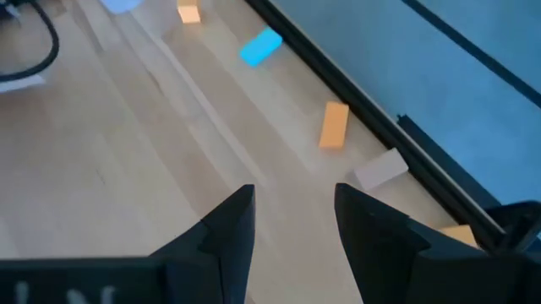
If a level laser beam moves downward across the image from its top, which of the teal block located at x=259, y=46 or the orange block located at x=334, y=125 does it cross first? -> the teal block
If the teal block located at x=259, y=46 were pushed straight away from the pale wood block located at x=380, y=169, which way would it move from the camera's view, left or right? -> left
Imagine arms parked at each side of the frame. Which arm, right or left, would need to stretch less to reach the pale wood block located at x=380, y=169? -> right
